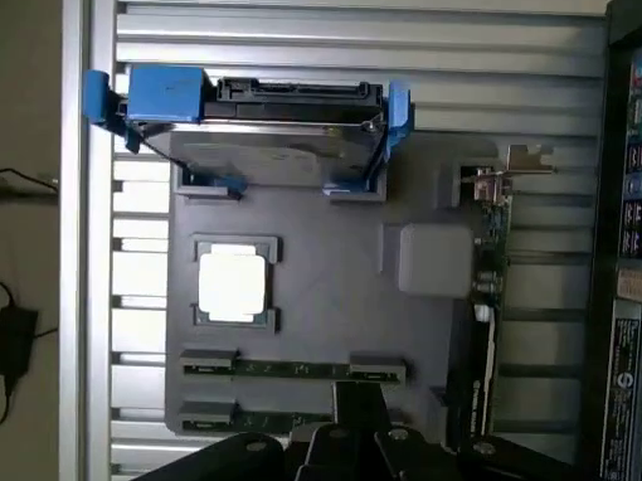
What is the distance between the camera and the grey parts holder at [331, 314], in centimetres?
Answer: I'd say 33.0 cm.
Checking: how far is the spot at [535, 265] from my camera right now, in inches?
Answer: Looks like 13.2 in.
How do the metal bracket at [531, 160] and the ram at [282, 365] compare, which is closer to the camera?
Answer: Looks like the metal bracket.
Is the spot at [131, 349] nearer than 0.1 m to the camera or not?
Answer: no
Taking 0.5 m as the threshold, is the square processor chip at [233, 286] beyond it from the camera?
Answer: no
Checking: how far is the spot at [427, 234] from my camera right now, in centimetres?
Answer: About 19.2 cm from the camera.
